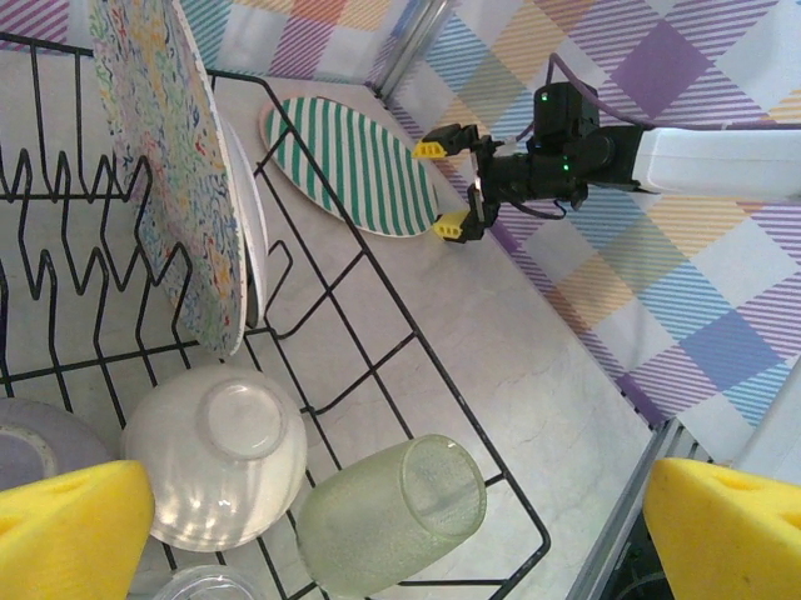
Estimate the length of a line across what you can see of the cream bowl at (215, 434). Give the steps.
Real span ≈ 10.4 cm
Opposite edges: (188, 372), (250, 539)
Apparent span = √((250 − 188)² + (539 − 372)²) = 178 px
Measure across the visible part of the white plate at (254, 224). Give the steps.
Real span ≈ 11.5 cm
Opposite edges: (239, 141), (262, 318)
Apparent span = √((262 − 239)² + (318 − 141)²) = 178 px
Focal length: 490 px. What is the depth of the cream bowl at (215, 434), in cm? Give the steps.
Depth = focal length × real span / apparent span = 490 × 10.4 / 178 = 28.6 cm
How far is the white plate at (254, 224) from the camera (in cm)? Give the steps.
Depth = focal length × real span / apparent span = 490 × 11.5 / 178 = 31.7 cm
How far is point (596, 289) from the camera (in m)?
0.762
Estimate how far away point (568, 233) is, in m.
0.769
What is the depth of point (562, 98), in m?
0.545
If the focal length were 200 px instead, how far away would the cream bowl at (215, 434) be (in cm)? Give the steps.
Depth = focal length × real span / apparent span = 200 × 10.4 / 178 = 11.7 cm
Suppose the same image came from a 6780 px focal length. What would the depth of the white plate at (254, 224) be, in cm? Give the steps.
Depth = focal length × real span / apparent span = 6780 × 11.5 / 178 = 438.0 cm
